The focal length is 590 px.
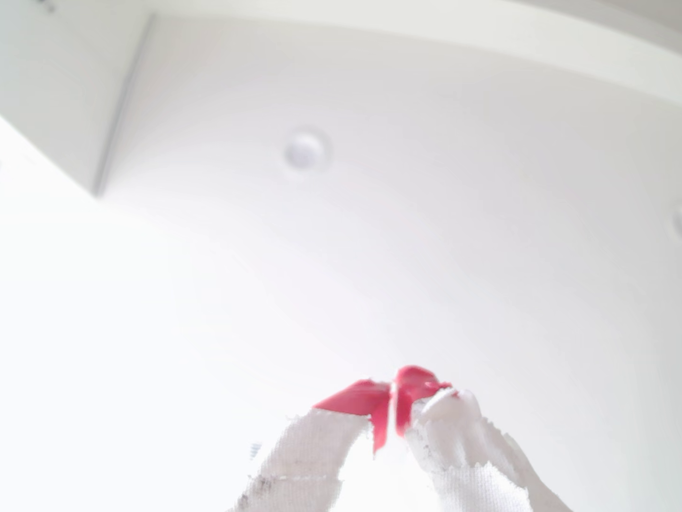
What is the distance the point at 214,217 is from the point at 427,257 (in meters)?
0.22

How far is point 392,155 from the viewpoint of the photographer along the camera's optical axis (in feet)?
1.97

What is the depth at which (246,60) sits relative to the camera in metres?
0.61

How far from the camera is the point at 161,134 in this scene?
0.59 metres

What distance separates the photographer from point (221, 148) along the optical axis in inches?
23.42

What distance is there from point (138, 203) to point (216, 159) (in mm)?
96

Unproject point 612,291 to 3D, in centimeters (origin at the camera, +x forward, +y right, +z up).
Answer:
(57.9, 29.7, -3.8)

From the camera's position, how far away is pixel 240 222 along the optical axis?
582 mm

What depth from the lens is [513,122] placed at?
61.6 centimetres

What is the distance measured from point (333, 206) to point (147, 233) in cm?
19.4

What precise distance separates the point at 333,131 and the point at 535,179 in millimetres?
224

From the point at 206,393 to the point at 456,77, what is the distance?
433 millimetres

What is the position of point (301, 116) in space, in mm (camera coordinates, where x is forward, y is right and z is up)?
(605, -41, 148)

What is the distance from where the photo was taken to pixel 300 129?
0.60 m

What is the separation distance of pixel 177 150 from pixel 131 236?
0.342 feet

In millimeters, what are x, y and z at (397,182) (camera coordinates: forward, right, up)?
(595, 58, 76)

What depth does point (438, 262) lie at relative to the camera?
1.905 feet

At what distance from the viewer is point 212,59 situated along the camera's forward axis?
2.014 feet
